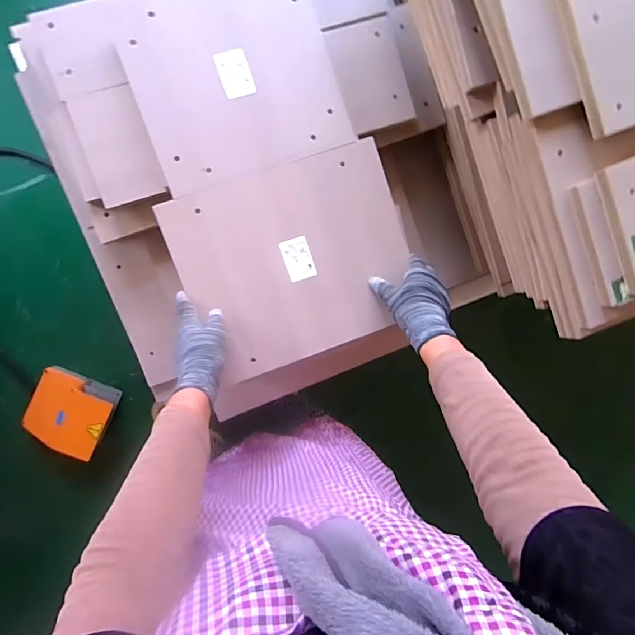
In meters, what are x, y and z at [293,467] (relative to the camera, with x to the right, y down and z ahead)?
(-0.036, 0.230, 0.649)

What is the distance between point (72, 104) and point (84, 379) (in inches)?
33.22

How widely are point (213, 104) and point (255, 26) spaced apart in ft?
0.41

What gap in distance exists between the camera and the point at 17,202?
1.15 meters

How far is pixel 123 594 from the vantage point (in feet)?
1.04

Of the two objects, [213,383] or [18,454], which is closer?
[213,383]

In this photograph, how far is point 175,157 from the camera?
593 millimetres

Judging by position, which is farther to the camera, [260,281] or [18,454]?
[18,454]

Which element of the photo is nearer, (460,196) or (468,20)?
(468,20)

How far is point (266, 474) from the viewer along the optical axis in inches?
26.13

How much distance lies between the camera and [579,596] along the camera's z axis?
0.26m

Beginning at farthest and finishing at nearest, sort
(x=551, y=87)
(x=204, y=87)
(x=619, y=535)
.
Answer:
(x=204, y=87) → (x=551, y=87) → (x=619, y=535)

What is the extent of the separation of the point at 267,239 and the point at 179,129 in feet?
0.64

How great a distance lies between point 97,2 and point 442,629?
2.545 feet

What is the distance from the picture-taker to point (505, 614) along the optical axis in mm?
211

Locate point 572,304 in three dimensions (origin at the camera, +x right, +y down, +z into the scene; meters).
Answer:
(0.317, -0.016, 0.528)

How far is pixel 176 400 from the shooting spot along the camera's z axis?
474 mm

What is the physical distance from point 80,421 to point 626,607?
121.9 cm

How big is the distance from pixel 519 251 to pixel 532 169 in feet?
0.38

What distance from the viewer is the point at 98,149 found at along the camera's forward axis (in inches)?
23.61

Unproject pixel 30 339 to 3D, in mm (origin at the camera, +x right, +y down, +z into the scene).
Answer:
(-800, 60, 1183)

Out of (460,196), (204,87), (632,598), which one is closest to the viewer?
(632,598)

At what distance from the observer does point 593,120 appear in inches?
18.64
